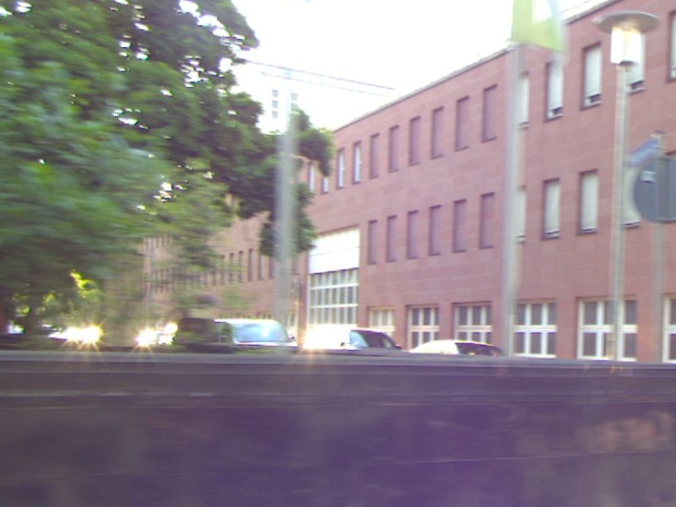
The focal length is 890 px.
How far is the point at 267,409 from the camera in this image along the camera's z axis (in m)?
5.51

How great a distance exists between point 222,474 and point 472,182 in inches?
863

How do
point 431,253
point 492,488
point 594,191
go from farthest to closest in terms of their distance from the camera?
point 431,253, point 594,191, point 492,488

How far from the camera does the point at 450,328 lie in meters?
27.4

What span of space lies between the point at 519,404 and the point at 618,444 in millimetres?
959

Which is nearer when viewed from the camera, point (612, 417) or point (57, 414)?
point (57, 414)

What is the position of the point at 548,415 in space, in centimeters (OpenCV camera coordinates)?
(153, 113, 629)

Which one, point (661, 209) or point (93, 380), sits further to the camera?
point (661, 209)

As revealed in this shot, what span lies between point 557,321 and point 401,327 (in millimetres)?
8527

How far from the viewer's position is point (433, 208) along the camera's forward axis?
2863cm

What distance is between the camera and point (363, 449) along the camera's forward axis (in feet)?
18.7

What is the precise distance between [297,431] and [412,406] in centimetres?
81

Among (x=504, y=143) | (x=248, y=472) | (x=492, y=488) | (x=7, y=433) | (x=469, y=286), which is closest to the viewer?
(x=7, y=433)

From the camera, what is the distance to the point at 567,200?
2228 centimetres

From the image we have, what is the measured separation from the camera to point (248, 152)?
1696 cm

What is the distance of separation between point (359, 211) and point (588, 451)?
27.2m

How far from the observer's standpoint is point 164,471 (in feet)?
17.0

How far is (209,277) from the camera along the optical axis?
35.0 feet

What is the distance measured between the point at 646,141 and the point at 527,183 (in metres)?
16.0

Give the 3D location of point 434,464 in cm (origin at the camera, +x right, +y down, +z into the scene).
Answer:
(66, 137, 592)

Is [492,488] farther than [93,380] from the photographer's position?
Yes

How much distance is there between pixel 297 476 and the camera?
218 inches

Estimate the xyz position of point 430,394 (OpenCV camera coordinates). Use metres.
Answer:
(0.62, 0.90, 5.92)
